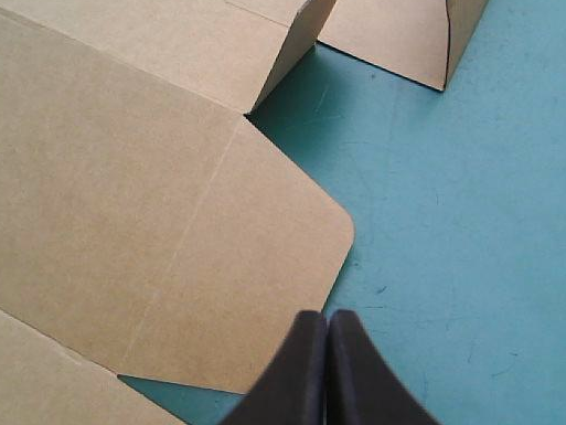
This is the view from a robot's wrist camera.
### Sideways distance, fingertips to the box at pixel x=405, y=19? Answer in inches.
Close to 2.4 in right.

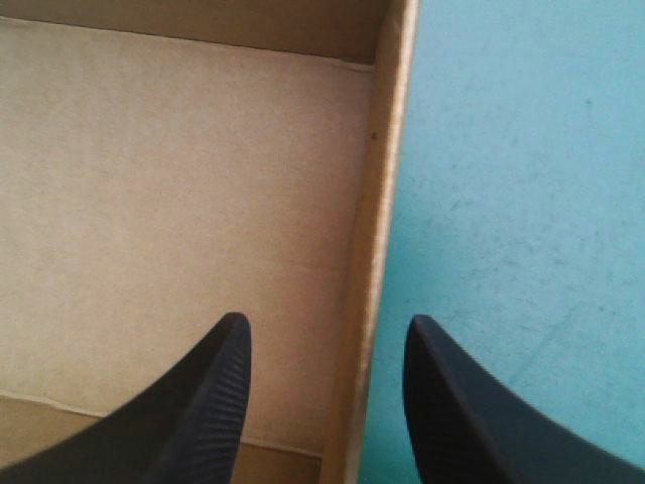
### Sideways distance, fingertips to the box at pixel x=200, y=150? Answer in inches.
Close to 2.2 in left.

